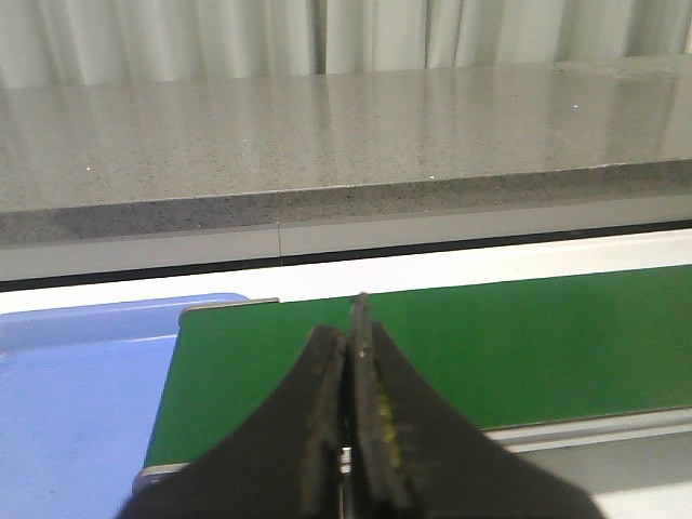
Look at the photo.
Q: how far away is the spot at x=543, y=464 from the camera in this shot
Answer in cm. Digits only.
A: 35
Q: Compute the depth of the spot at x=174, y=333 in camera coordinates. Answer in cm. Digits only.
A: 50
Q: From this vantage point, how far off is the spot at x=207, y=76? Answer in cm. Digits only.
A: 110
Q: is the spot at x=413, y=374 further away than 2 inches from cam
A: yes
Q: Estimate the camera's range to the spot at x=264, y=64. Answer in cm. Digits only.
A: 110
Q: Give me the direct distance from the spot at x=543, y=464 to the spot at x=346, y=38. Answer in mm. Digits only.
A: 924
